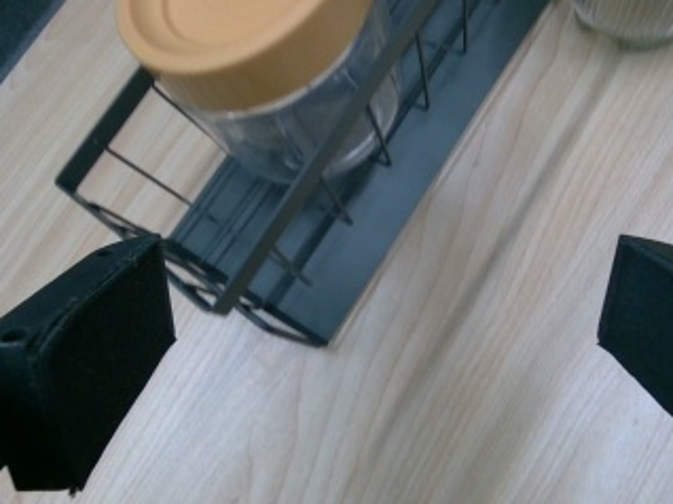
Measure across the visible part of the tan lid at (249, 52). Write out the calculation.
Actual span ≈ 6.0 cm
Edge pixels: (132, 52), (343, 52)
Apparent span = 343 - 132 = 211 px
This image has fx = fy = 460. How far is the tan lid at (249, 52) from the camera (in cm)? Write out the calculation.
Distance from the camera = focal length · actual span / apparent span = 460 · 6.0 / 211 = 13.1 cm
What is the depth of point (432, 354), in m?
0.212
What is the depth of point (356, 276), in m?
0.230
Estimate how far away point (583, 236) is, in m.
0.209
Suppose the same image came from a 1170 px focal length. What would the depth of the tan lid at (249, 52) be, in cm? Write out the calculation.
Distance from the camera = focal length · actual span / apparent span = 1170 · 6.0 / 211 = 33.3 cm
